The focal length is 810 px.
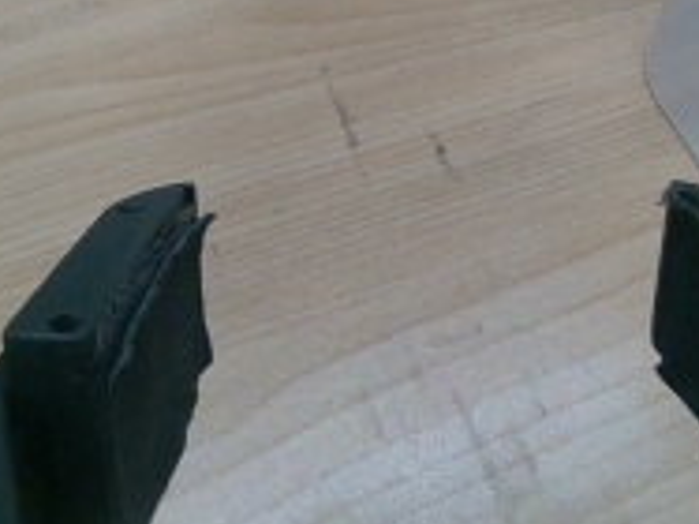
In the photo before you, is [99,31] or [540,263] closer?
[540,263]

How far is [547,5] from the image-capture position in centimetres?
23.2

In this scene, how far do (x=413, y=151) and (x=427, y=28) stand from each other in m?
0.043

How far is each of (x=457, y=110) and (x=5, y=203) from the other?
124mm

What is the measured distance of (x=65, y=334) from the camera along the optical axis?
70 mm

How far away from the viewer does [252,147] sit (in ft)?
0.714

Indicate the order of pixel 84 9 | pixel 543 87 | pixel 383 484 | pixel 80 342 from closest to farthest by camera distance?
pixel 80 342 → pixel 383 484 → pixel 543 87 → pixel 84 9

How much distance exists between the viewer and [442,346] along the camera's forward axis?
190 mm

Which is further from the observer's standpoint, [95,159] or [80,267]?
[95,159]

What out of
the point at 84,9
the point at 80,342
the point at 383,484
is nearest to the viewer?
the point at 80,342

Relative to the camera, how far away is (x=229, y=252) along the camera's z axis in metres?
0.204

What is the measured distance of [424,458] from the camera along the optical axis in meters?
0.179

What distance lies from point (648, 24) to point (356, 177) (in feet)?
0.316

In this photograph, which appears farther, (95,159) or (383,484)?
(95,159)

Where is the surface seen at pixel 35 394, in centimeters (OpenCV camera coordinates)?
(-2.7, 1.1, 7.1)

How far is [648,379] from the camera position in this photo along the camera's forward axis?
0.183 m

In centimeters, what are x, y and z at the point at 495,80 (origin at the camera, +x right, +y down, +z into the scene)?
(4.0, -5.0, 22.1)

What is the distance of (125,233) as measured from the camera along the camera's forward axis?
0.290 feet

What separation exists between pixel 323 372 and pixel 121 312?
4.53 inches

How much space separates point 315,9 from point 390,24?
2.3 cm

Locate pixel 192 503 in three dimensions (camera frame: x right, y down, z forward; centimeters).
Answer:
(-3.4, 5.1, 17.9)

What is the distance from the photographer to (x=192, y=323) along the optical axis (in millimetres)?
100
